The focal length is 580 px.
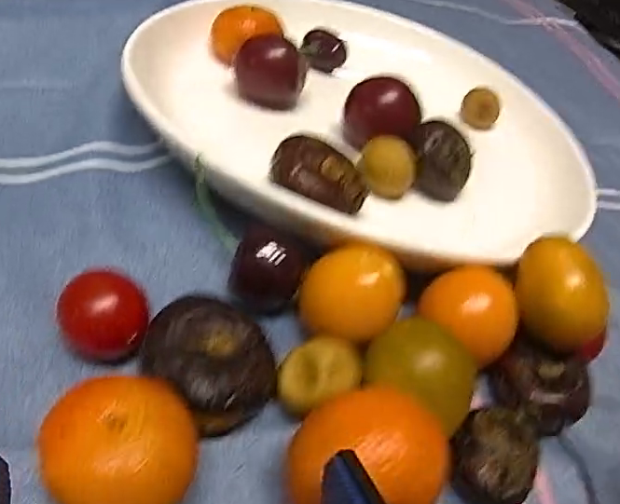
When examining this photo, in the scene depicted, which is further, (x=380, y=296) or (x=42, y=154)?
(x=42, y=154)

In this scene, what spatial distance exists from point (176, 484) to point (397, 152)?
0.571 ft

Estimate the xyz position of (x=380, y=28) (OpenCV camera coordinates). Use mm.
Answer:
(56, -155, 379)

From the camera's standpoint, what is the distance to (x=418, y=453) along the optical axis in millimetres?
136

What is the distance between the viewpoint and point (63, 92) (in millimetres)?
289

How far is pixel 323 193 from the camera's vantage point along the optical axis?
0.725 feet

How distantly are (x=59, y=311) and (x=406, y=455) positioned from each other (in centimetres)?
11.3

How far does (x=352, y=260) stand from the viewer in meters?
0.190

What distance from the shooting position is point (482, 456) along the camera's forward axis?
168 millimetres

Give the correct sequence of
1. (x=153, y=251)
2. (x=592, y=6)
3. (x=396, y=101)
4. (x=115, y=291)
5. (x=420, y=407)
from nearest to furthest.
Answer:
(x=420, y=407) < (x=115, y=291) < (x=153, y=251) < (x=396, y=101) < (x=592, y=6)

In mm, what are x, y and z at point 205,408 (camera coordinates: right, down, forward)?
(-29, 44, 155)

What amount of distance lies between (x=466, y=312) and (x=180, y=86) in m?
0.188

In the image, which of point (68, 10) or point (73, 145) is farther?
point (68, 10)

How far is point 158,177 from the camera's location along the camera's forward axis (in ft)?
0.809

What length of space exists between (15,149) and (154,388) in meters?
0.165

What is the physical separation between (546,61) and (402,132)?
32.9 cm

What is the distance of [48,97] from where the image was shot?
0.927 feet

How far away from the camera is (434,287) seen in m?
0.201

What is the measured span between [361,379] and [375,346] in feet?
0.037

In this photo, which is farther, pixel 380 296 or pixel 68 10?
pixel 68 10

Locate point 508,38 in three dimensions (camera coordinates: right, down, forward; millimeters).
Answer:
(207, -211, 523)

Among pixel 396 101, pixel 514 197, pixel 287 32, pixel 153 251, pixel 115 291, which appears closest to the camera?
pixel 115 291

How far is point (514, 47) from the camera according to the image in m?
0.507
